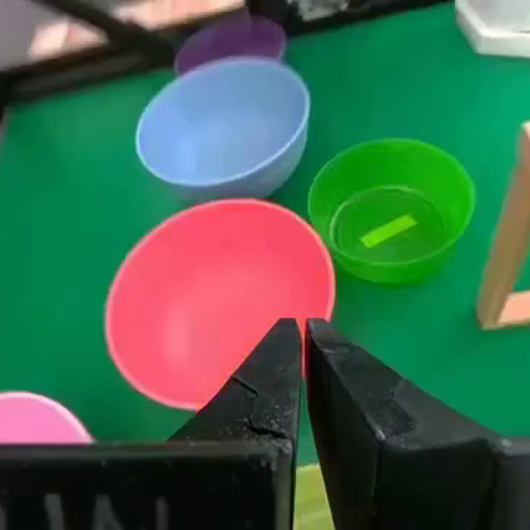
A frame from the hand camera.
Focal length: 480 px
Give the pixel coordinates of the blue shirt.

I don't see any blue shirt in this image.

